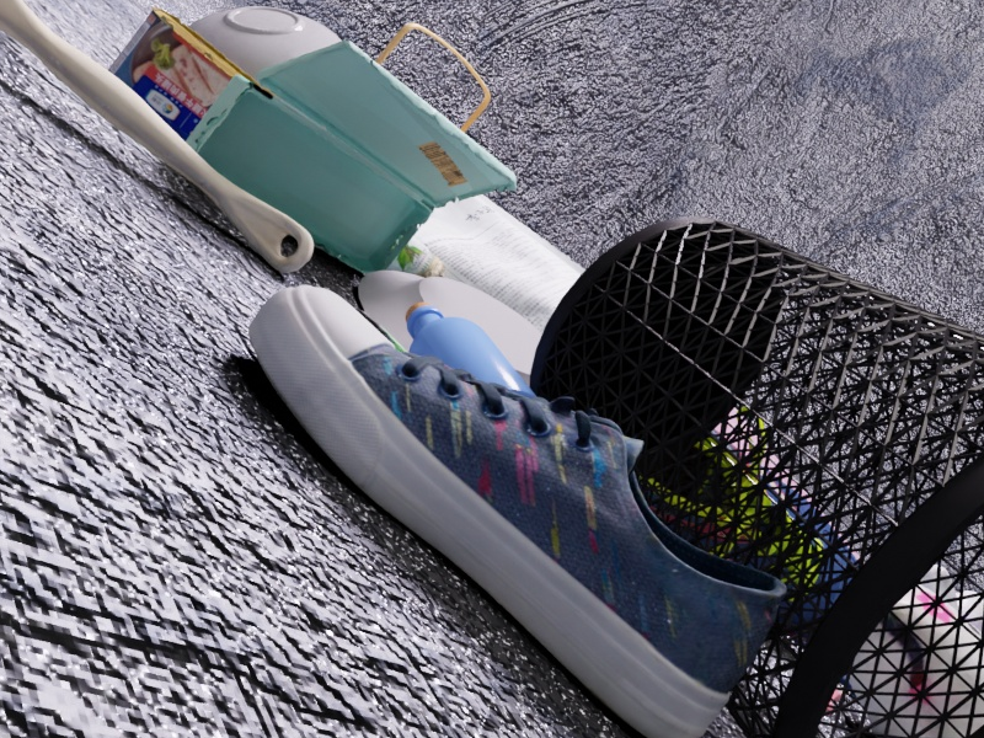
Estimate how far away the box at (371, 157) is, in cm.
69.7
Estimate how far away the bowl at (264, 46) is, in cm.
79.4
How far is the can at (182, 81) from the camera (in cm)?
70.5
